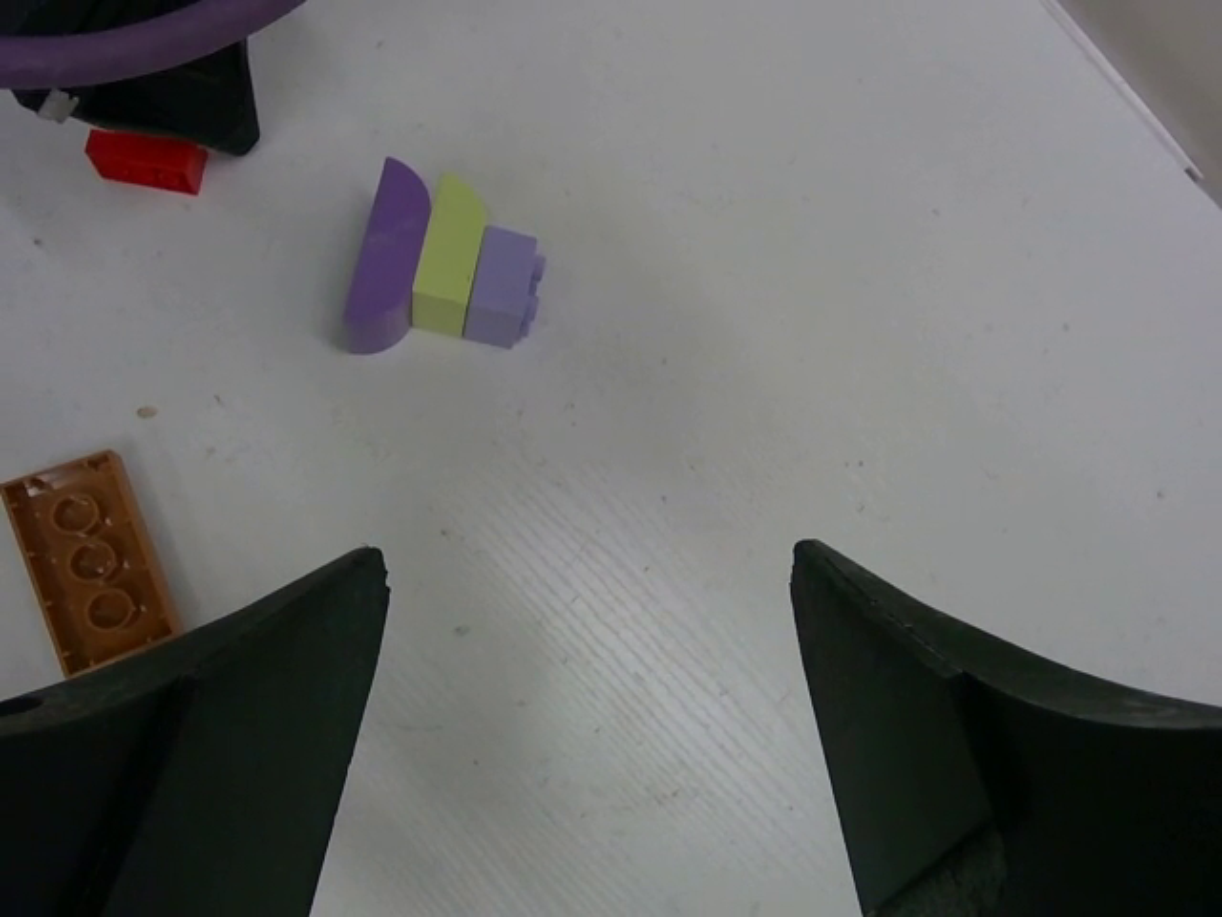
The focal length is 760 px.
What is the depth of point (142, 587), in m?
0.233
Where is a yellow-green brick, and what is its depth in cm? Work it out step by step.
Location: (455, 224)
Endpoints: (433, 331), (465, 182)
Size in the image = √((465 − 433)² + (331 − 182)²) = 152 px
Physical size ≈ 5.4 cm
Depth = focal length × physical size / size in the image = 760 × 5.4 / 152 = 27.0 cm
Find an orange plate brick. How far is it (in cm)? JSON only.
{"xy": [73, 514], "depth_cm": 23.4}
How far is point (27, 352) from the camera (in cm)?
24.7
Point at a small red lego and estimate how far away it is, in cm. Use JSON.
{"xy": [163, 163], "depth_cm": 25.9}
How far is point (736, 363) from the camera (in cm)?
31.5
